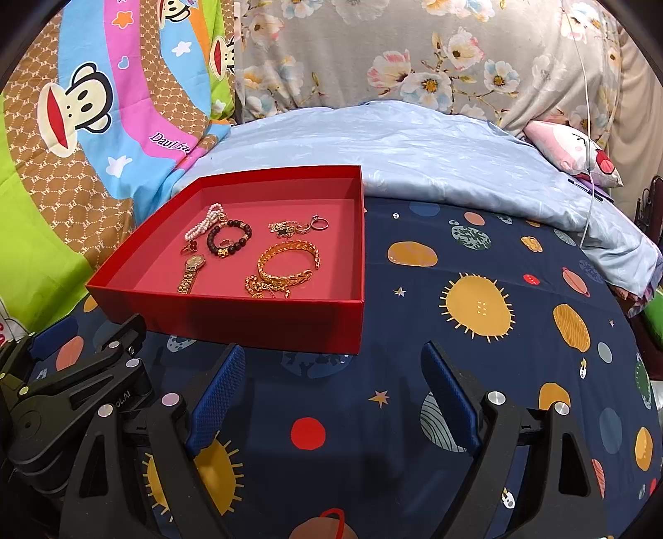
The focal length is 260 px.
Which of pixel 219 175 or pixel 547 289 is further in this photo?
pixel 219 175

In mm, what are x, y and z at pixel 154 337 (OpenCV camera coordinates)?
(-147, 48, 170)

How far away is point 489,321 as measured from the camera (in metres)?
0.172

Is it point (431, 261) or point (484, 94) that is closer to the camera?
point (431, 261)

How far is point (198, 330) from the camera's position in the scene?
16.0cm

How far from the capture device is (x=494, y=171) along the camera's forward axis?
1.279 feet

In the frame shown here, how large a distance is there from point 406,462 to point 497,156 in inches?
27.58

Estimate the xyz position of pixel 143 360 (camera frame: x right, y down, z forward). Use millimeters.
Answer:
(-148, 64, 153)

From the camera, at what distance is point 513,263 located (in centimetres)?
22.8

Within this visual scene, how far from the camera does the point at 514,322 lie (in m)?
0.169

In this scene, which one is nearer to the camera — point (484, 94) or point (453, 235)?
point (453, 235)

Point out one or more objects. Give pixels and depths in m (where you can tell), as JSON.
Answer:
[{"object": "floral pillow", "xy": [414, 54]}, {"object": "pink plush", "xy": [580, 154]}, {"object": "navy planet-print sheet", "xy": [477, 257], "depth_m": 0.236}, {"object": "white cable", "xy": [589, 130]}]

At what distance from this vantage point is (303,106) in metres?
0.931

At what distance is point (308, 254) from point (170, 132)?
0.498m

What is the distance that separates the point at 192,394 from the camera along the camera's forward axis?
0.072 m

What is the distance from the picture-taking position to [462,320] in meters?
0.176

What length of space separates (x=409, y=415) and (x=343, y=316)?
0.228ft

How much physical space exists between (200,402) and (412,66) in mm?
1141
